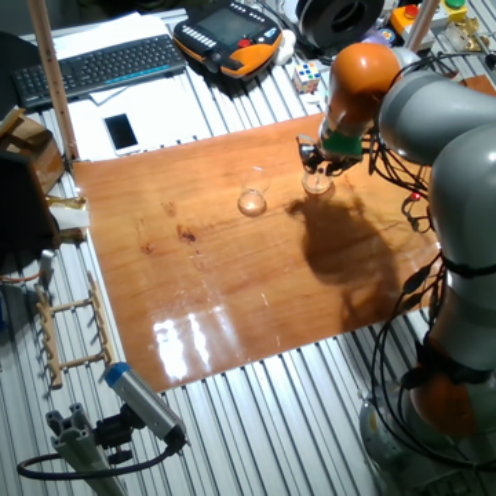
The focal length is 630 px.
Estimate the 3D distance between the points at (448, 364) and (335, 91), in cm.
51.4
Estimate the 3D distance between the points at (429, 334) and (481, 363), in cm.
9.2
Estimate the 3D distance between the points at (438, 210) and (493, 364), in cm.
26.7
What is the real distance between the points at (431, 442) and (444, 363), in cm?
14.9
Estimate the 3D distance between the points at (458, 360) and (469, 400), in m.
0.067
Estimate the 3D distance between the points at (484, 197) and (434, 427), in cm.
39.9
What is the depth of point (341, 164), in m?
1.437
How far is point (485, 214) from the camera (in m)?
0.772
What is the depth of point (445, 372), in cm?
93.5
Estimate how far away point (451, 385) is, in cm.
93.3
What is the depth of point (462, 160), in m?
0.773
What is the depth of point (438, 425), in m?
0.964
